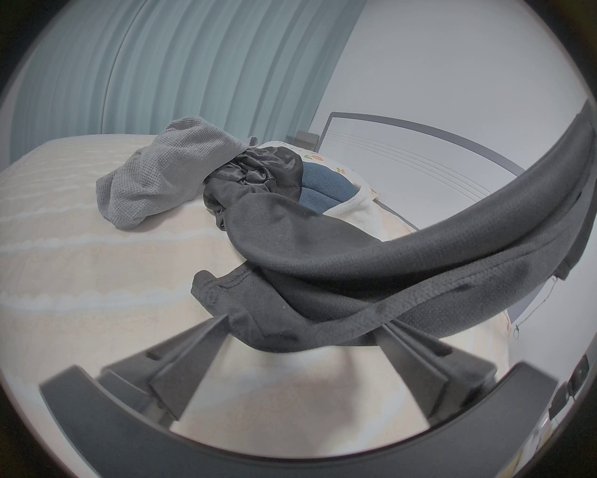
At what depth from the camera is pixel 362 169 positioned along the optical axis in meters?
0.809

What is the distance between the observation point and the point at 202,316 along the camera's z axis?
100mm

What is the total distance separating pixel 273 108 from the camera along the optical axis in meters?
1.113

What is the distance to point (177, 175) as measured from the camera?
0.164 meters

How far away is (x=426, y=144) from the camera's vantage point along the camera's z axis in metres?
0.515

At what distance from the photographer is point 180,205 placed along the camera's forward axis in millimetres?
195

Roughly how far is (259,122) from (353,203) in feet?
4.297

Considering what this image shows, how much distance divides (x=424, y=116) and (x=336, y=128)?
1.948ft

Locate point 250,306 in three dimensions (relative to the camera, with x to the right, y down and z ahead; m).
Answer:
(-0.035, 0.050, 0.111)

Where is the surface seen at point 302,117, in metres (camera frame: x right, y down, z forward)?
(0.037, -1.103, 1.252)

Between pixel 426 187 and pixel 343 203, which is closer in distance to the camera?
pixel 343 203

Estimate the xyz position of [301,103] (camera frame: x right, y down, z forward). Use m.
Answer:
(0.027, -1.190, 1.166)

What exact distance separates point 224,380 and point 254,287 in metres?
0.071

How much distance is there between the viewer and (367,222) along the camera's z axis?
293mm

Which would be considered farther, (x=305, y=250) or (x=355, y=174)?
(x=355, y=174)

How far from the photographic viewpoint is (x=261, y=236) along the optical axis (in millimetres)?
151

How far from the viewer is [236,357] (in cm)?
8.7

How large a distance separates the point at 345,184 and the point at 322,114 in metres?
1.282

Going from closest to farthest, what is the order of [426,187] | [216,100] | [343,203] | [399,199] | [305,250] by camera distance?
[305,250], [343,203], [426,187], [399,199], [216,100]

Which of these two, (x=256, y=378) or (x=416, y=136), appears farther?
(x=416, y=136)

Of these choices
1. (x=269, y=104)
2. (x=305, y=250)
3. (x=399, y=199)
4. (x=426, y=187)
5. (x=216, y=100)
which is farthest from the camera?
(x=269, y=104)

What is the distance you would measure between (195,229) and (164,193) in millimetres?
56

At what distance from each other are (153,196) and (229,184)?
0.293 ft
